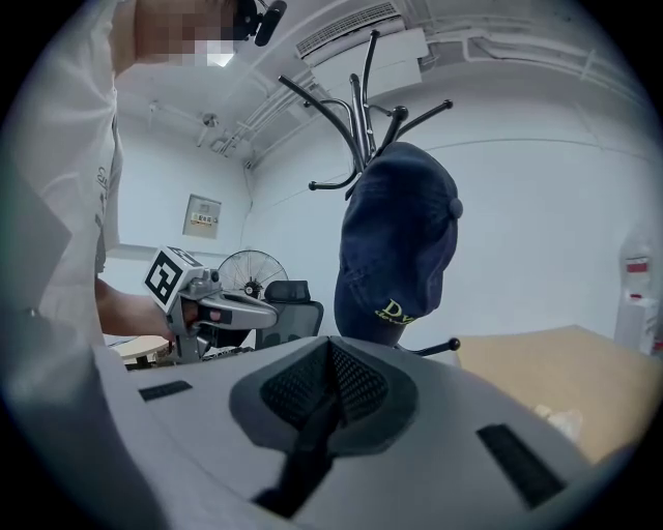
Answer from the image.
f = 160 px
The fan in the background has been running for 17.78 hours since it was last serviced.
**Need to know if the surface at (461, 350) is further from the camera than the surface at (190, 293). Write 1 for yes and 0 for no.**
1

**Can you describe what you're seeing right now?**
A dark blue cap hangs on a black coat rack in a white-walled room, with a person at the left holding a gripper device that has a black-and-white marker cube, and a fan and an office chair in the background.

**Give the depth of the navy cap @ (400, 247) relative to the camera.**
5.5 in

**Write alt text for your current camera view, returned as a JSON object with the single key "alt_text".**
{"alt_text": "Fisheye view of a navy cap on a black coat rack, with a person holding a gripper device on the left."}

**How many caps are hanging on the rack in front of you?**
One

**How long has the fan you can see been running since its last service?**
17.78 hours

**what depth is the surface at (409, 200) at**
4.8 in

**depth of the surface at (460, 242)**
34.1 in

